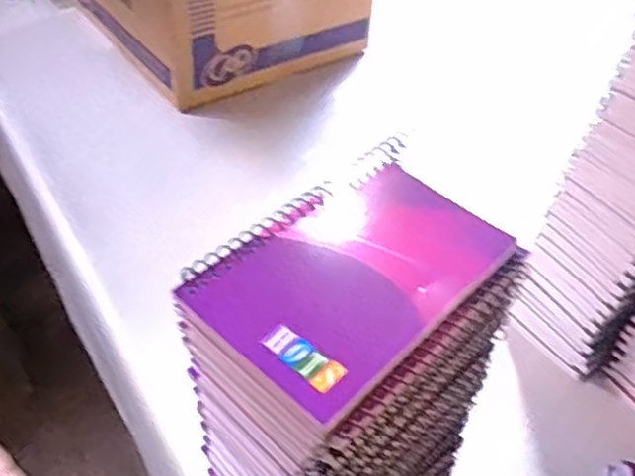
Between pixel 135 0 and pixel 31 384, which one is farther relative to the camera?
pixel 31 384

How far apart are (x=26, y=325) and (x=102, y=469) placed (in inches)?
12.88

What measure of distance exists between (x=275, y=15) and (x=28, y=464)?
1.05 m

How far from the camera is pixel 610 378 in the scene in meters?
0.53

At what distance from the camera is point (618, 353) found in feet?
1.67

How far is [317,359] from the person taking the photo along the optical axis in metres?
0.23

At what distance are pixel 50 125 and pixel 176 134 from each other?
158 mm

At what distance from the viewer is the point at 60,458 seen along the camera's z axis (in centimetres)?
131.8

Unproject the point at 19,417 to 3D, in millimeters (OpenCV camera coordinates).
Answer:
(-607, 365, 1328)

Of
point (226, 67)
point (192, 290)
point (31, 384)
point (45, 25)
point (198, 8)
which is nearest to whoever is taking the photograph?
point (192, 290)

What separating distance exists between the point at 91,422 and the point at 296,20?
3.194ft

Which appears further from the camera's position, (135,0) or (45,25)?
(45,25)

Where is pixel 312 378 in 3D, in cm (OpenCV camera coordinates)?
(-0.2, 5.0, 22.9)

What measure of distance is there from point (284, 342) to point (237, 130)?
1.716ft

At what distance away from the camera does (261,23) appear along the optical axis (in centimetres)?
72.2

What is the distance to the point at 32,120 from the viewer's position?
0.75 metres

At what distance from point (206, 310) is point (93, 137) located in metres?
0.52

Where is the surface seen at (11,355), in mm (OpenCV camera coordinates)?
(-620, 237, 1322)

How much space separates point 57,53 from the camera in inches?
31.08

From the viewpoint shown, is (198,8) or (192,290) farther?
(198,8)

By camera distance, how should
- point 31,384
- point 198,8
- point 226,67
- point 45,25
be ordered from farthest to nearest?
point 31,384 > point 45,25 > point 226,67 > point 198,8

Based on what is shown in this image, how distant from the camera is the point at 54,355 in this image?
53.28 inches

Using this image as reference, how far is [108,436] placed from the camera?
4.354 feet
